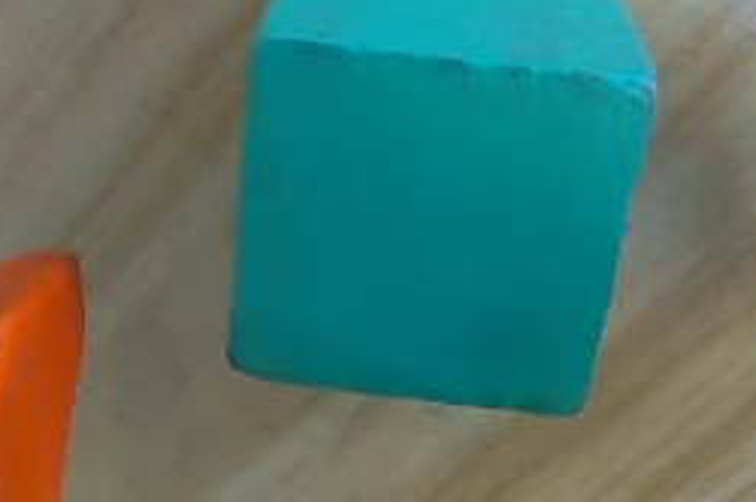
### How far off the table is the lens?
15 centimetres.

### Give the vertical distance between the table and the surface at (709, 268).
0 centimetres.

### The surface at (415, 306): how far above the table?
4 centimetres.

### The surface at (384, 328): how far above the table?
4 centimetres.

